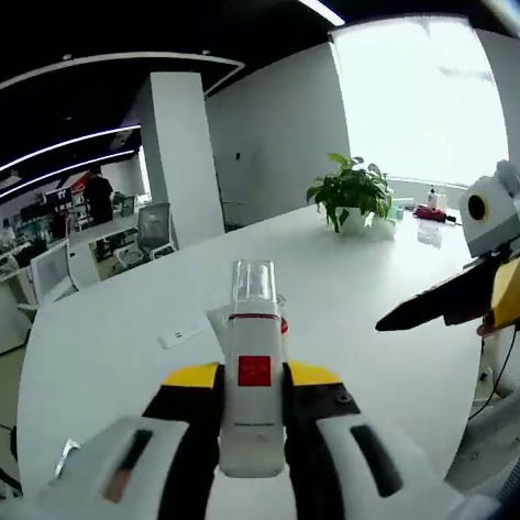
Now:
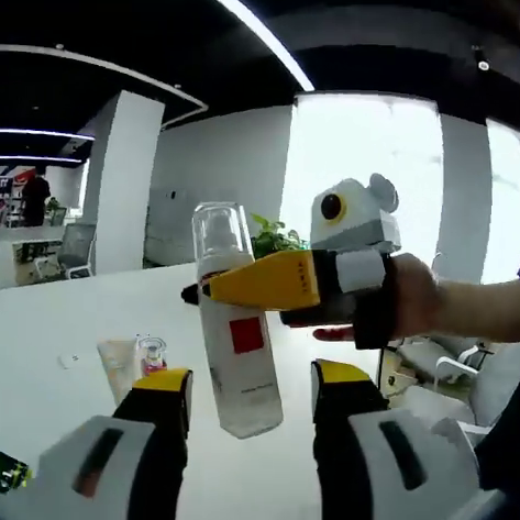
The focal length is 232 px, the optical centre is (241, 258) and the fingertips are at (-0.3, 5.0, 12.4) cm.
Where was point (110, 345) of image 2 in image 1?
[220, 312]
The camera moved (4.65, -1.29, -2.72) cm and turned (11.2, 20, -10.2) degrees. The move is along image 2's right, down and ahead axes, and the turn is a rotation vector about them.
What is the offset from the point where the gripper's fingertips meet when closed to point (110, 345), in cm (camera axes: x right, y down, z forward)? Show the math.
In image 1: (220, 312)
Lens distortion: too large to triangulate
Estimated depth ≈ 25.2 cm
Right of the camera ≈ -17.1 cm
Down from the camera ≈ 11.4 cm
Offset = (right, down, depth) − fingertips = (-17.1, 11.4, 25.2) − (-0.3, 5.0, 12.4) = (-16.8, 6.4, 12.8) cm
Between the fingers? no
